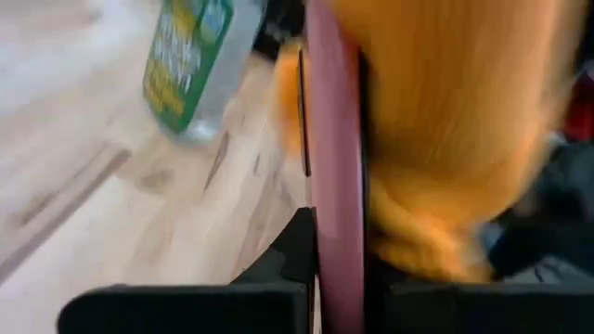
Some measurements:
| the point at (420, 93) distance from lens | 0.06 meters |
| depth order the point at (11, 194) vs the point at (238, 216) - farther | the point at (238, 216) |
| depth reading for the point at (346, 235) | 0.07 meters |
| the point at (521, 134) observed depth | 0.07 meters |
